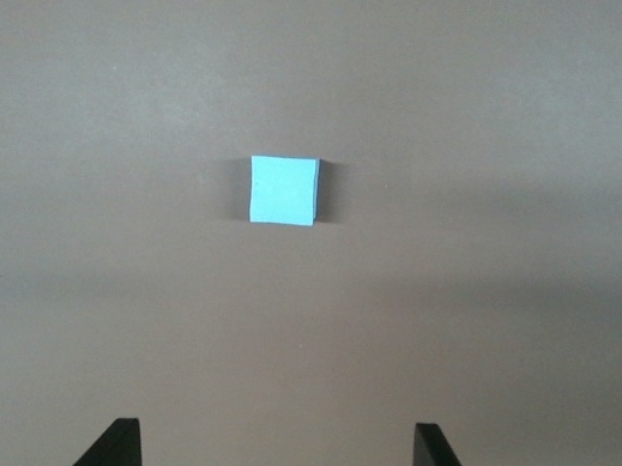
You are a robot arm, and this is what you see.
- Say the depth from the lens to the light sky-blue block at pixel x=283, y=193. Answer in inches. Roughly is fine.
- 17 in
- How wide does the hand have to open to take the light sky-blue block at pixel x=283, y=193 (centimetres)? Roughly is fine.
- 6 cm
